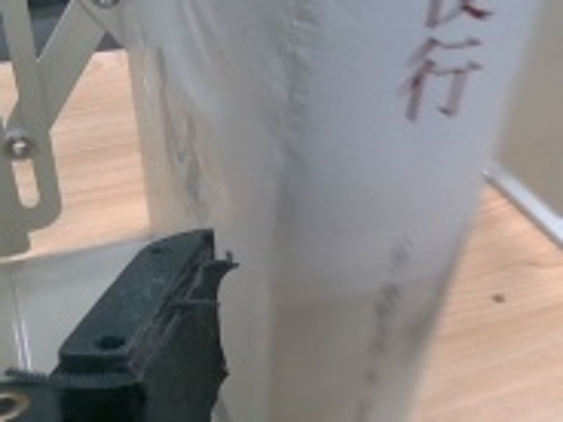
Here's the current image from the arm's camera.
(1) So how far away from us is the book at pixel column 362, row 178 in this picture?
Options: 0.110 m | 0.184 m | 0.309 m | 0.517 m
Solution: 0.110 m
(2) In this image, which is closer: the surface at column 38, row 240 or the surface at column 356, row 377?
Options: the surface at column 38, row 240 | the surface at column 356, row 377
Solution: the surface at column 356, row 377
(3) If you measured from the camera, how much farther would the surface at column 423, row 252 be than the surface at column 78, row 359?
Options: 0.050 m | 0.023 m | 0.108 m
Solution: 0.050 m
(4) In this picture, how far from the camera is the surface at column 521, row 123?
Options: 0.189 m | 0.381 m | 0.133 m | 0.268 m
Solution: 0.268 m
